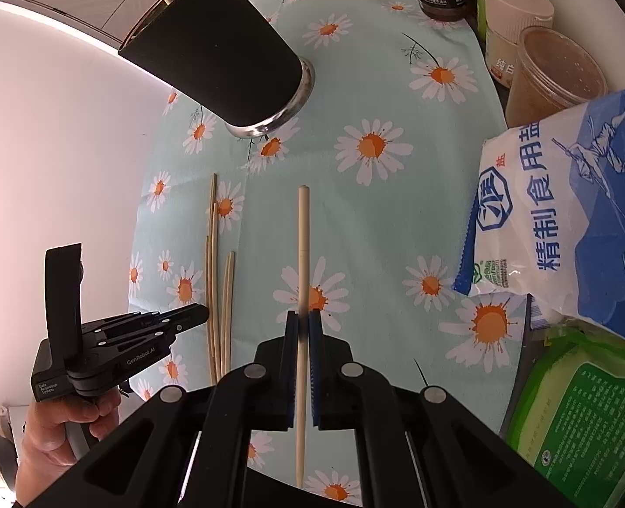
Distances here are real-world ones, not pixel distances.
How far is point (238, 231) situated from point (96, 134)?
4.768 feet

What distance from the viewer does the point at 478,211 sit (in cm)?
14.9

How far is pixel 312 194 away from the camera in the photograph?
0.717 ft

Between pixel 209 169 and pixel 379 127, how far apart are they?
0.630 feet

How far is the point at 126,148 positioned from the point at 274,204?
4.937ft

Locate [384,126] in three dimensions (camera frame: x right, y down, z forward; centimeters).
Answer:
(5.9, -10.4, 19.7)

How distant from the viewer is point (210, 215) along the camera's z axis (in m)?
0.268

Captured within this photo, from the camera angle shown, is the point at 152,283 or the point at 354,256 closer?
the point at 354,256

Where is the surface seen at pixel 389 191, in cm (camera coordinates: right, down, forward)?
(5.8, -4.6, 19.1)

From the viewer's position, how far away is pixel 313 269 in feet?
0.691

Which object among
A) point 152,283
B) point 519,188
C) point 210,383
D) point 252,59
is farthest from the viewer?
point 152,283

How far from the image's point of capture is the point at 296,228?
222mm

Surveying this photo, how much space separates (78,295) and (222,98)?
199 millimetres

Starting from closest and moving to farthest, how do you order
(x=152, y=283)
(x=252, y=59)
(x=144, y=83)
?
(x=252, y=59)
(x=152, y=283)
(x=144, y=83)

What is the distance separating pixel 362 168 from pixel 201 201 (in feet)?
0.593

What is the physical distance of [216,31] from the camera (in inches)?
5.33

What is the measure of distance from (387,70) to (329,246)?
0.570 ft

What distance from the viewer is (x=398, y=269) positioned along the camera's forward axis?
18.2 cm

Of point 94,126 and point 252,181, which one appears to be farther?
point 94,126

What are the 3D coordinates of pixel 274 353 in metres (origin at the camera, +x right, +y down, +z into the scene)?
(-0.014, 0.036, 0.092)

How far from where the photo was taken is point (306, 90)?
232 mm

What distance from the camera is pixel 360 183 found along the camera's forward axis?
7.93 inches

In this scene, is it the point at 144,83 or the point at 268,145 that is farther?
the point at 144,83
